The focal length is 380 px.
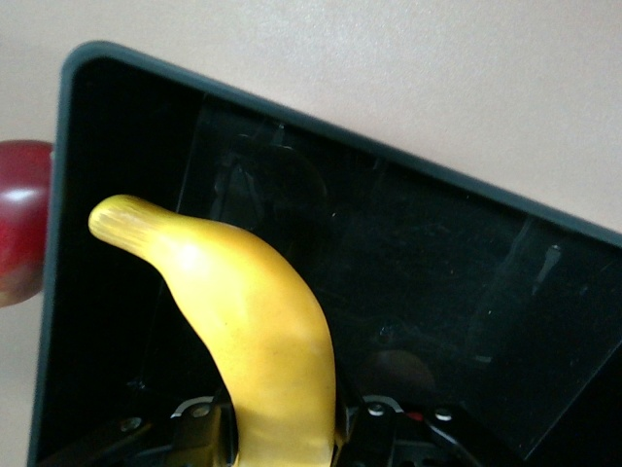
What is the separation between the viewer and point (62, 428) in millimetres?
185

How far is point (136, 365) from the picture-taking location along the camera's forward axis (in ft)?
0.833

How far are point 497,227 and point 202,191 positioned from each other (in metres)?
0.173

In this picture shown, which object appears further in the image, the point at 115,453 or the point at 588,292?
the point at 588,292

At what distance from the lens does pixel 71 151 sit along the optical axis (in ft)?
0.402

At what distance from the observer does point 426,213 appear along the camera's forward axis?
0.218 meters

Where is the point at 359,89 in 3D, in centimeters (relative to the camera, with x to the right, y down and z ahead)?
(2.4, -7.8, 19.6)

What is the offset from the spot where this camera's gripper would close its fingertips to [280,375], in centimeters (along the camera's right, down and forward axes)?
(0.0, -2.0, -4.8)

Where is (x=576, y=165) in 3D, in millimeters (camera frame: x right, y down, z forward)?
(146, -40, 207)

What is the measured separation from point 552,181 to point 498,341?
10.8 cm

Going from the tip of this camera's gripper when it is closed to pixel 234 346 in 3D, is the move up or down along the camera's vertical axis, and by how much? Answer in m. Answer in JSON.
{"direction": "up", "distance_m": 0.029}

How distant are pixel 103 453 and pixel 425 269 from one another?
18.6 centimetres

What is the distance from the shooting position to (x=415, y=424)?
10.7 cm

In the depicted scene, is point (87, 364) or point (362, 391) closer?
point (87, 364)

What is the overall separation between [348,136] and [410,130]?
0.095 metres

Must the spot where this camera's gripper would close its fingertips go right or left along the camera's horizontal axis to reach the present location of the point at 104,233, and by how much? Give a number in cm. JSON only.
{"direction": "left", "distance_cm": 5.7}

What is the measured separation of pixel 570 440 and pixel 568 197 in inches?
6.73

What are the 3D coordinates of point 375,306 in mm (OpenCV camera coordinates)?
(40, 44, 242)

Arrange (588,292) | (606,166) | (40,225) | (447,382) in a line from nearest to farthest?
(40,225)
(606,166)
(588,292)
(447,382)

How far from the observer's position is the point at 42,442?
17.1cm

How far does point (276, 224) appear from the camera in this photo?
0.732 feet

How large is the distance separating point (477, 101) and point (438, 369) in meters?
0.174

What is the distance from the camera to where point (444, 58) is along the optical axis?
7.46 inches

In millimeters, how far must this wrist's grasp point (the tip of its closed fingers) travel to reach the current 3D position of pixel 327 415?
48

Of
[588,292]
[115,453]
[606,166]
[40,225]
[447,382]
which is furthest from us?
[447,382]

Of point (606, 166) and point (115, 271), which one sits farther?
point (606, 166)

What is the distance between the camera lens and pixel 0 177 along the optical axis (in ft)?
0.554
